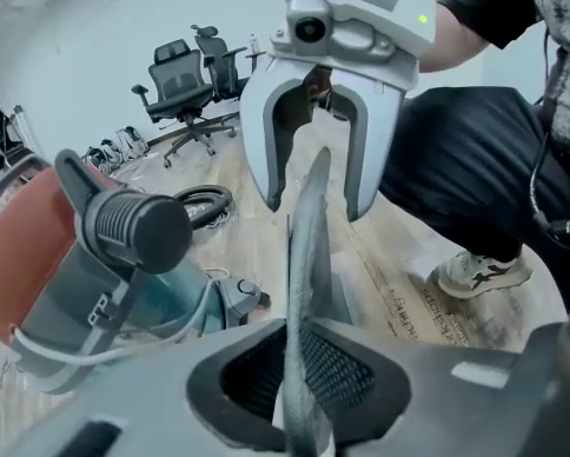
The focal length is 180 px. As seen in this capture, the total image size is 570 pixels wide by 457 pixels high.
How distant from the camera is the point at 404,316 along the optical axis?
0.344 meters

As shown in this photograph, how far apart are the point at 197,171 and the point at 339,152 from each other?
3.037 feet

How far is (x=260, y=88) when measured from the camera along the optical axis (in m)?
0.097

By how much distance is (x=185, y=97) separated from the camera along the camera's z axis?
969 mm

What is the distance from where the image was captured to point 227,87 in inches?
57.66

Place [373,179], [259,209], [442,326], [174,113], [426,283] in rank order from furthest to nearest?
1. [174,113]
2. [259,209]
3. [426,283]
4. [442,326]
5. [373,179]

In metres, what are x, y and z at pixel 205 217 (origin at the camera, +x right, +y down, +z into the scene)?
(-0.297, -0.043, 0.630)

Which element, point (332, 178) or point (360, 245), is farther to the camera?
point (332, 178)

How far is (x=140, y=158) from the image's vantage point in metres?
1.768

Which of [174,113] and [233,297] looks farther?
[174,113]

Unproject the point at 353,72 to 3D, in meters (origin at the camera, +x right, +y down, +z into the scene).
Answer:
(0.042, -0.096, 0.085)

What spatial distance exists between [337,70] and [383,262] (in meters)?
0.489

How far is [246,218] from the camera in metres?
0.689

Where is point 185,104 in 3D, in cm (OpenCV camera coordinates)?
(-69.8, -87.6, 100.8)

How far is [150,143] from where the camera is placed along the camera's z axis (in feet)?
6.889

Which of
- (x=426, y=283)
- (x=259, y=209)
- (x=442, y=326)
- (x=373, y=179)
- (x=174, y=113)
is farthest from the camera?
(x=174, y=113)

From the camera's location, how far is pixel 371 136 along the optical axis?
3.61 inches

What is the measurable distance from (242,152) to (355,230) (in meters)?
1.002

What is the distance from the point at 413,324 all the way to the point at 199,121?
2.790m

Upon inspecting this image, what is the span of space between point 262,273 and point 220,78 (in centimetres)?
191.7

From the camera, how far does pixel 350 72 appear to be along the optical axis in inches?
3.36

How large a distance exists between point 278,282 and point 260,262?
0.095m

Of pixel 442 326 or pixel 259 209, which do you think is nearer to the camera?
pixel 442 326
